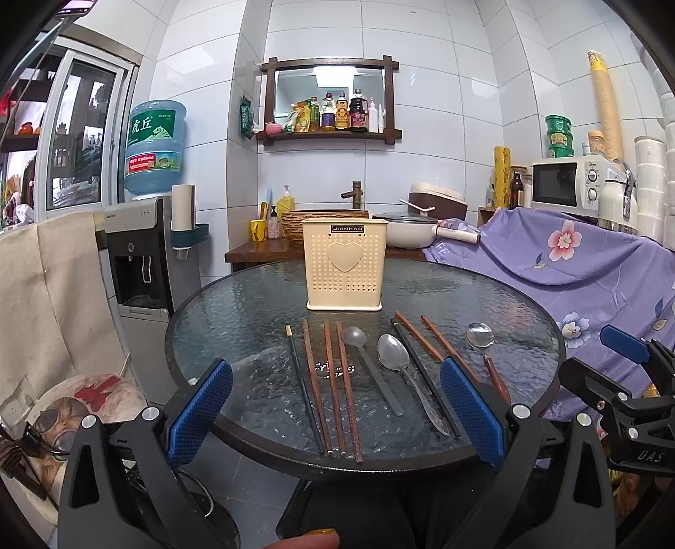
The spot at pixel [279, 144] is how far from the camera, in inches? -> 49.5
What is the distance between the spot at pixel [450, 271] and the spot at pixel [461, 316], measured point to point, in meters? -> 0.336
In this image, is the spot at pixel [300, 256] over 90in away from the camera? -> nope
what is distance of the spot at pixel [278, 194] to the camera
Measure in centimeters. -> 134.4
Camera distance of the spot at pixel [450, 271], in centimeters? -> 72.5
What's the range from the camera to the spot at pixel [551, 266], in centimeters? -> 68.2
